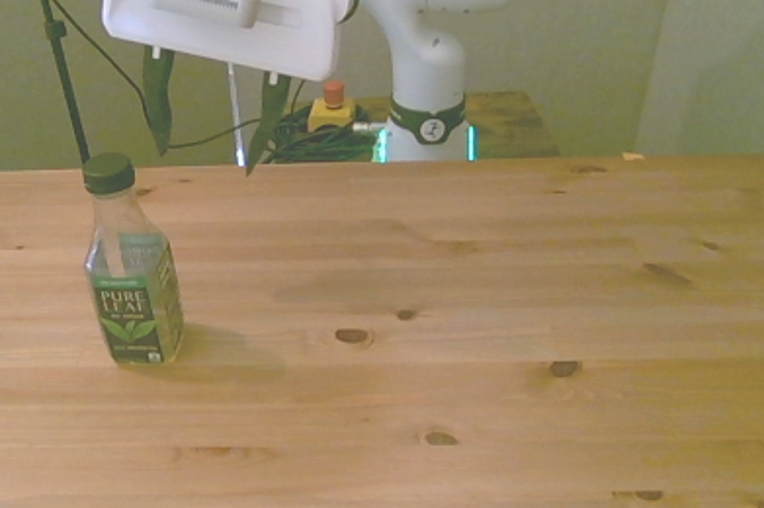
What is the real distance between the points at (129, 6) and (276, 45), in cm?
12.8
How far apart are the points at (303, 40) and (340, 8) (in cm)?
3.9
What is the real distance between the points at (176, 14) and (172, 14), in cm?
0.3
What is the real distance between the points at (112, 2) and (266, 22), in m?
0.132
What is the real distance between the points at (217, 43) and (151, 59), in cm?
6.5
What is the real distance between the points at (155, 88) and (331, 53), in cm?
16.0
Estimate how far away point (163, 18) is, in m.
0.641
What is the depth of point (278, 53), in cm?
63.3
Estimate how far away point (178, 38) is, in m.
0.645
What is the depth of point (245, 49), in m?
0.637
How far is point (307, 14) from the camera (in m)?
0.616
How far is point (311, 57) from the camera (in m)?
0.629
